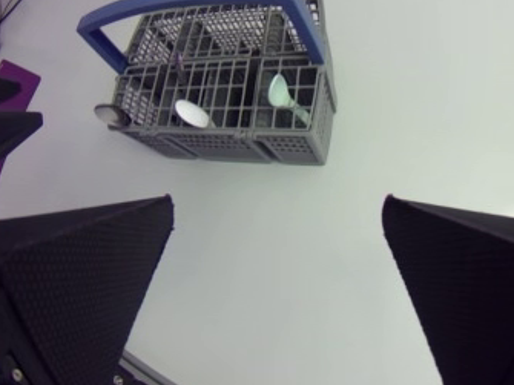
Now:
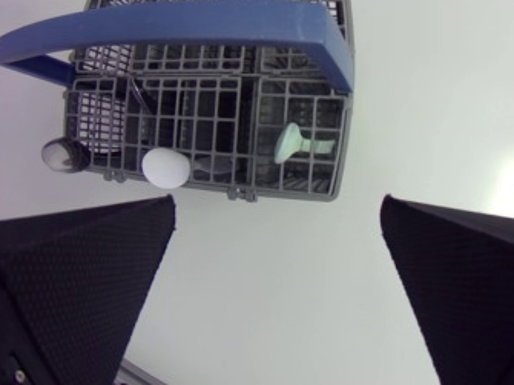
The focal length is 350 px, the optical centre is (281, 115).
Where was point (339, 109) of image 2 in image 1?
[315, 73]
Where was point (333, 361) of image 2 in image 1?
[322, 338]
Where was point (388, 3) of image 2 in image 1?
[365, 34]
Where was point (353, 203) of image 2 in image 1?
[338, 183]
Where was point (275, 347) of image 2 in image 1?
[267, 323]
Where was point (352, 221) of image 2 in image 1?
[337, 199]
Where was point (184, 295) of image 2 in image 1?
[188, 272]
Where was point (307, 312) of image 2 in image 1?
[298, 285]
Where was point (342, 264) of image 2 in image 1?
[330, 237]
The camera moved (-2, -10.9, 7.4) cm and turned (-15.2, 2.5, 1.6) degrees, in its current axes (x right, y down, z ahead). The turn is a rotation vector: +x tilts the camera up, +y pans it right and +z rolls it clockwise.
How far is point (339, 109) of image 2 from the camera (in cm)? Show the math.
Same point in image 1: (315, 73)
Lens distortion: small
Corrected for the turn = (315, 73) rotated by (15.2, -2.5, -1.6) degrees = (299, -27)
Disparity in y = -27 − 109 = -136 px
Pixels from centre = -27 − 115 = -142 px
Depth = (focal length × move down − pixels from centre × move ahead) / disparity = (350 × (-10.9) − (-142) × 7.4) / (-136) = (-3815 − (-1050.8)) / (-136) = -2764.2 / (-136) = 20.3 cm
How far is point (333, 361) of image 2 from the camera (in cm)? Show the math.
Same point in image 1: (322, 338)
Lens distortion: too large to triangulate
Estimated depth ≈ 29.4 cm
